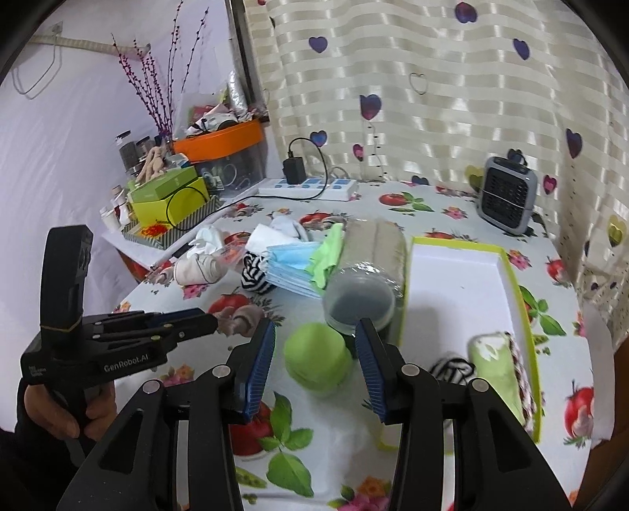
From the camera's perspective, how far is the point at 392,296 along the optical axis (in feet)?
0.722

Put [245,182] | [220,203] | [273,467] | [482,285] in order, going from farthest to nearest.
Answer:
[245,182] > [220,203] > [482,285] > [273,467]

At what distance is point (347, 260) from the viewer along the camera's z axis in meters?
0.272

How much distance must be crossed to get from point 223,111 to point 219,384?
29.54 inches

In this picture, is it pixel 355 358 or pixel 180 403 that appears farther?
pixel 355 358

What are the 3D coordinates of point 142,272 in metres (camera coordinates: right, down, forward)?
(-0.776, 0.038, 0.899)

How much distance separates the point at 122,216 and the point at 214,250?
0.623m

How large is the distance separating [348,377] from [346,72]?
2.001 feet

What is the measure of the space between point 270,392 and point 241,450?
0.072 metres

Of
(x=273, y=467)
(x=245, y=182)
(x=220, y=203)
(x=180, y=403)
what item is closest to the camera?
(x=180, y=403)

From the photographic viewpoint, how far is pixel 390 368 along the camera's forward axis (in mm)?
79

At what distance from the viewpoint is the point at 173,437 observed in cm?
5.5

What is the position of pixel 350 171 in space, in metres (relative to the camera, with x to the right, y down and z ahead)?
(0.104, -0.255, 0.634)

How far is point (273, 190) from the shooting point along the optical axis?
611 millimetres

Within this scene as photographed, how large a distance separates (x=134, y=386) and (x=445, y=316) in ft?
1.367

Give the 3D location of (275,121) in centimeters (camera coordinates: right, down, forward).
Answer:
(-11.2, -42.3, 62.6)

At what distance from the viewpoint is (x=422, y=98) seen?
1.298ft

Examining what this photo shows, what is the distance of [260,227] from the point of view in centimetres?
36.9

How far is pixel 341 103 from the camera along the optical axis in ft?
1.631

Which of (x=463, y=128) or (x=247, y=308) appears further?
(x=463, y=128)

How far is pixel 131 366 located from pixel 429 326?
11.11 inches

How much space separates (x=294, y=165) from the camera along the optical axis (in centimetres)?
56.5

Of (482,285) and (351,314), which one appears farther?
(482,285)
